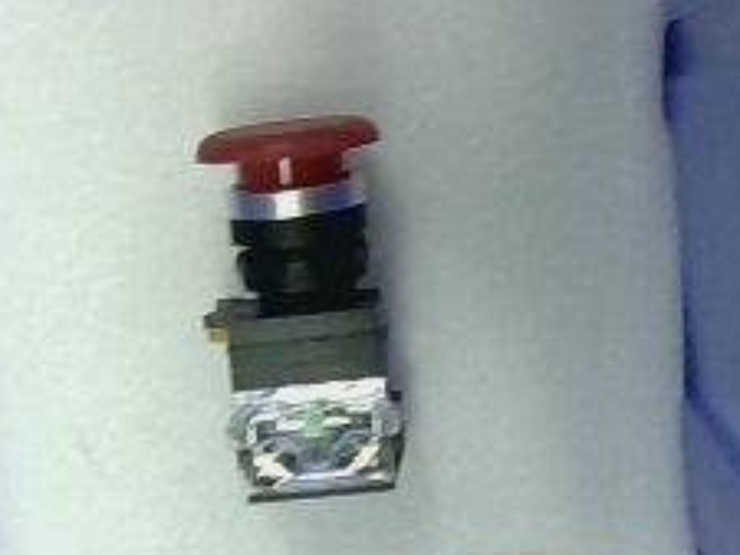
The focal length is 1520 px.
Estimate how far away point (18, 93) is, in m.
0.335
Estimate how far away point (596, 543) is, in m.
0.356
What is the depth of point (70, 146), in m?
0.338
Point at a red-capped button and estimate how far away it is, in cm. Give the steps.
Pixel: (277, 155)
Edges: (209, 164), (359, 147)
Span in pixels = √((359 − 209)² + (164 − 147)²) = 151 px
Actual span ≈ 3.1 cm
Depth = focal length × actual span / span in pixels = 1520 × 3.1 / 151 = 31.2 cm
